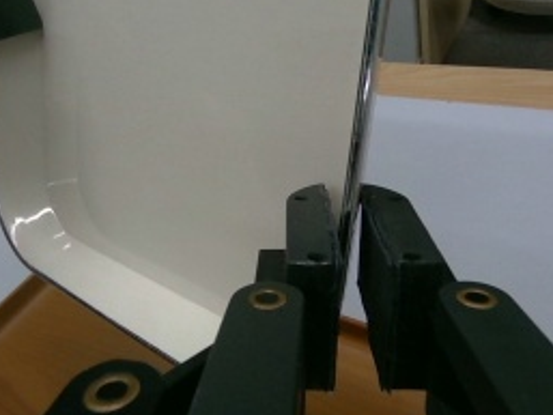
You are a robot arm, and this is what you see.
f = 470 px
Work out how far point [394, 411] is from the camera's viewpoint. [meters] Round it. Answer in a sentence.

Relative to the camera, point [394, 411] sits at a depth of 0.21m.

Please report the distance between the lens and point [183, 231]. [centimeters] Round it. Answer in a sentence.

Point [183, 231] sits 17cm from the camera.

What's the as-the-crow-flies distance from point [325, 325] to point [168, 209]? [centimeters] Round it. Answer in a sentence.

In the real scene, point [325, 325] and point [168, 209] are separated by 11cm, point to point.

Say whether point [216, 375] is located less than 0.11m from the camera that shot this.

Yep

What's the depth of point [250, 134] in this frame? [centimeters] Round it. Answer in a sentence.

From where the picture was taken, point [250, 134] is about 13cm away.

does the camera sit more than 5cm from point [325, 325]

Yep

